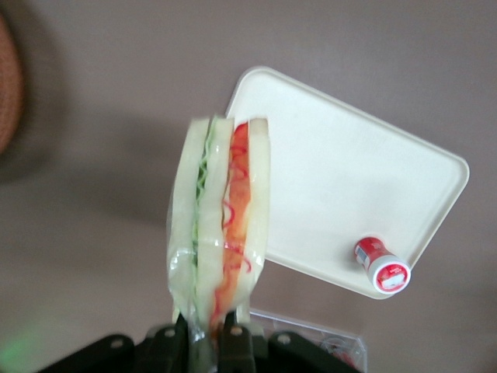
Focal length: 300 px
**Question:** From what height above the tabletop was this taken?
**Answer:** 45.2 cm

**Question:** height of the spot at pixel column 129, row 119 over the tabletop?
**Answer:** 0.0 cm

